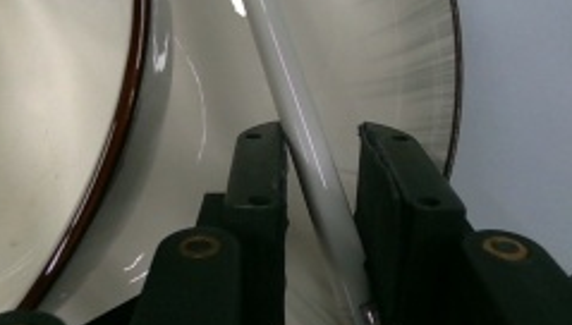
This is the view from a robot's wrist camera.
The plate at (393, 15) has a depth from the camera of 11.7 centimeters.
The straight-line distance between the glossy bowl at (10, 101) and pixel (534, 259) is 12.5 centimeters.
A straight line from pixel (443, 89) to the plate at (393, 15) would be 2.2 centimeters long.
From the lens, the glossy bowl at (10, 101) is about 13.3 centimeters away.
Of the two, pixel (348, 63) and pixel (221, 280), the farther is pixel (348, 63).
